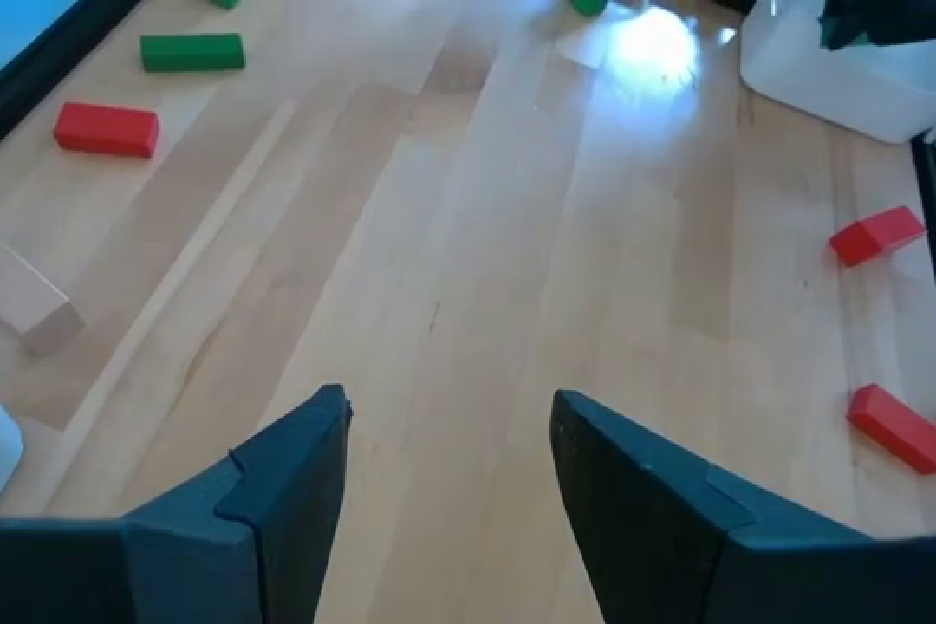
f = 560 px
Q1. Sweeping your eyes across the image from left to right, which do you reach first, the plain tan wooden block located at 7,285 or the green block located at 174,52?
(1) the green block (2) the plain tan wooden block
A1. 2

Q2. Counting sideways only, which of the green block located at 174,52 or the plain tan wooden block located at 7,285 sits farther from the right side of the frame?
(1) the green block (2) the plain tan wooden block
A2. 2

